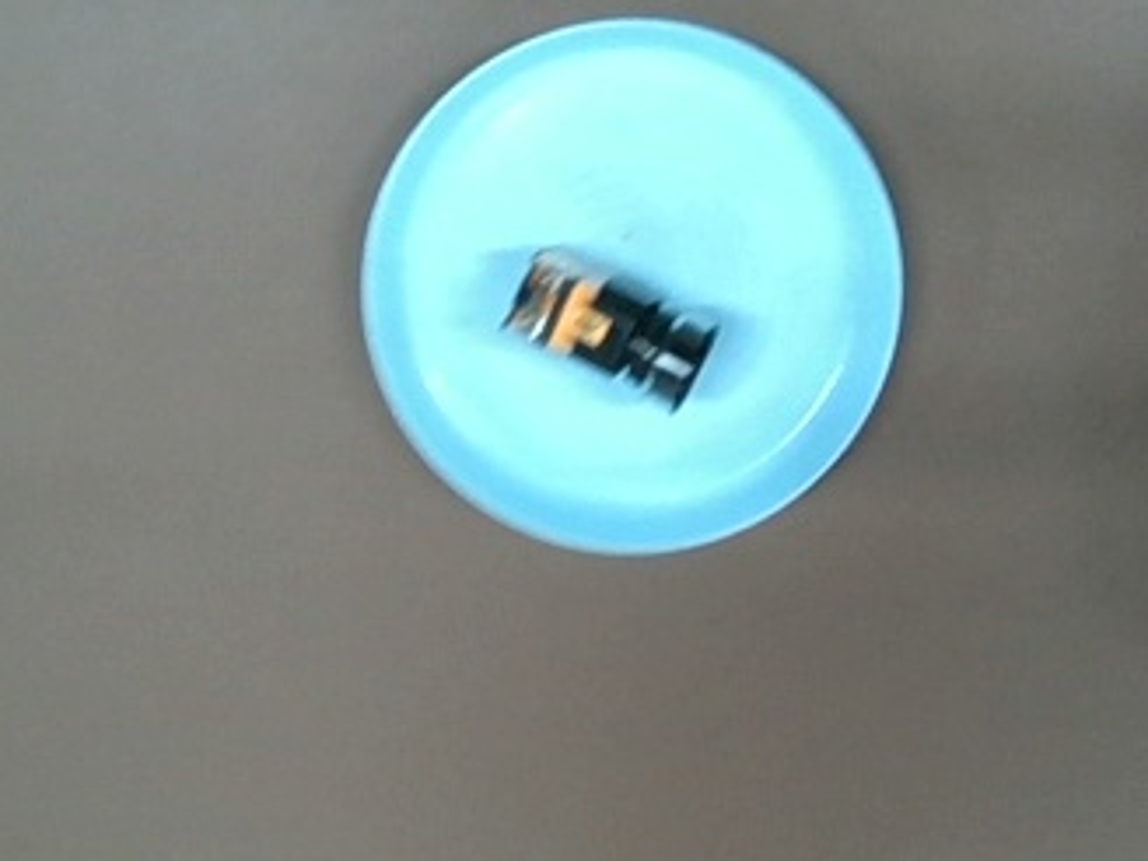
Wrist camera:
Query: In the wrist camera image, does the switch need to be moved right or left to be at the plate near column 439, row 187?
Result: Left
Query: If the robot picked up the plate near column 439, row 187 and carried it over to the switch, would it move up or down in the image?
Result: Down
